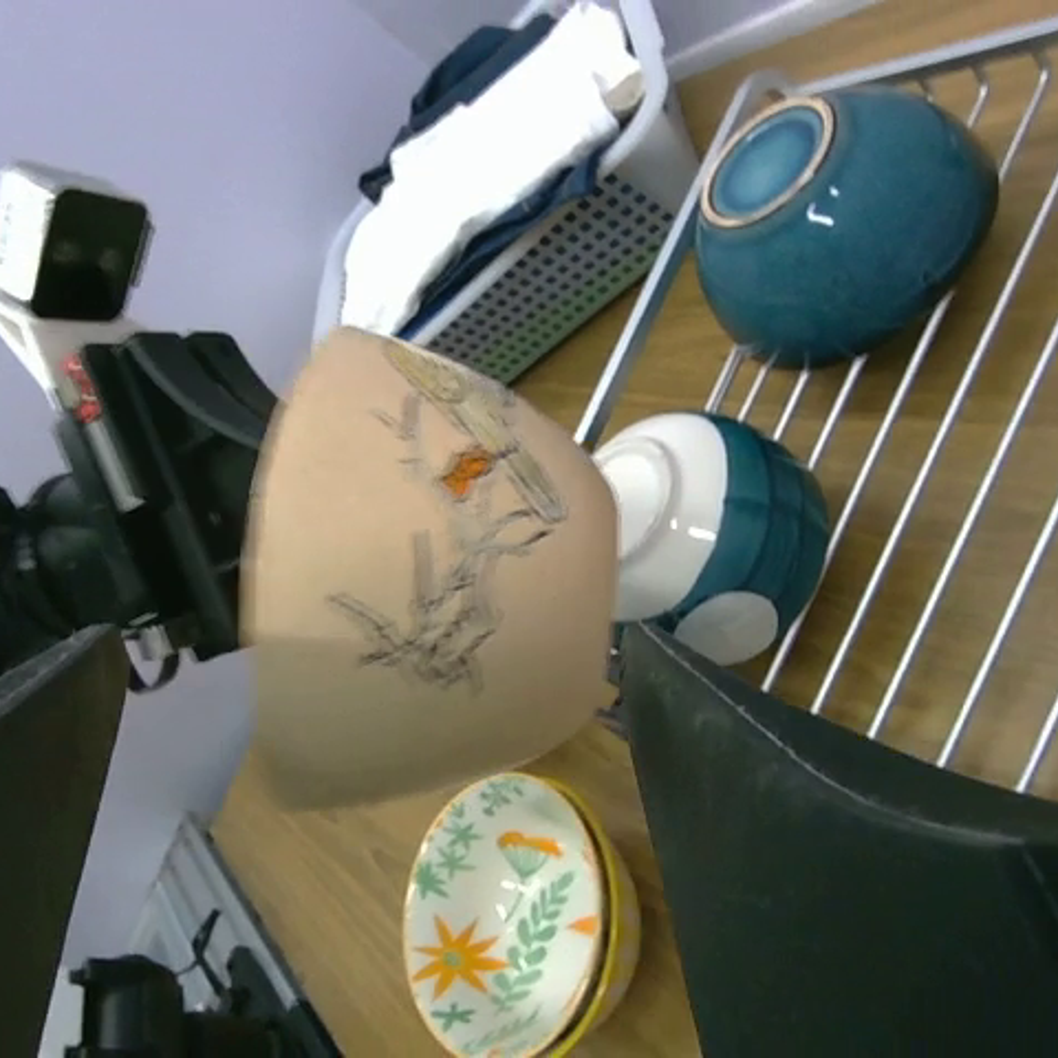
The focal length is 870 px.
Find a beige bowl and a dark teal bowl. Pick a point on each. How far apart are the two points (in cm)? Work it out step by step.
Beige bowl: at (430, 556), depth ≈ 15.4 cm
Dark teal bowl: at (847, 210), depth ≈ 32.9 cm
Difference across the image ≈ 20.9 cm
Depth difference = 32.9 - 15.4 = 17.5 cm
Total distance = √(difference across the image² + depth difference²) = √(20.9² + 17.5²) = 27.3 cm
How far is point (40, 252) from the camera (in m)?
0.254
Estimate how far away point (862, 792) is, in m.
0.077
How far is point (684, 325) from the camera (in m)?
0.529
